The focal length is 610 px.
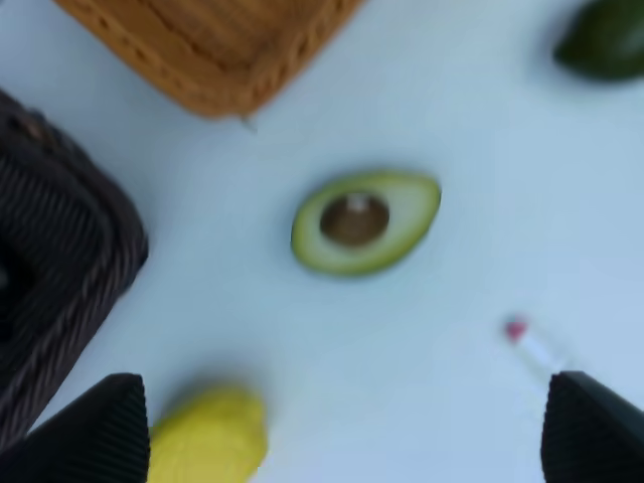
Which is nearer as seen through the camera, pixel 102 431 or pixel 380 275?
pixel 102 431

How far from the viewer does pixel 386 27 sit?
38.3 centimetres

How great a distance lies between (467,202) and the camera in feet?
1.25

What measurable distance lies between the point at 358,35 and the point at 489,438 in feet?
0.86

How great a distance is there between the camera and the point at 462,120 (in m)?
0.38

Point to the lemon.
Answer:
[206, 438]

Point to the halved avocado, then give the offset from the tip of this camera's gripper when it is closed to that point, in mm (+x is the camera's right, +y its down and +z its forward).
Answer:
(364, 222), offset (17, -43, 215)

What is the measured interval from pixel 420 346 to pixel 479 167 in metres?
0.12

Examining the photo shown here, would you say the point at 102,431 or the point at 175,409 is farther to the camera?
the point at 175,409

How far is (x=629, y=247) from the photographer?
1.229 ft

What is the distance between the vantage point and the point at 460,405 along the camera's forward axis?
378 mm

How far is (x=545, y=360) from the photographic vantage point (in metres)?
0.38

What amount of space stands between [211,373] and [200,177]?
0.409ft

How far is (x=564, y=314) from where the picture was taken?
37.6cm

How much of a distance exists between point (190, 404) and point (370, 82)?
0.738 feet

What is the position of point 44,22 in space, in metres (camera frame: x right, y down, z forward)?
(-0.181, -0.143, 0.394)

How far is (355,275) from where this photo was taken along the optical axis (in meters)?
0.35

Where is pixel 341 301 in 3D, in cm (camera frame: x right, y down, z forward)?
(0.9, 3.5, 38.3)
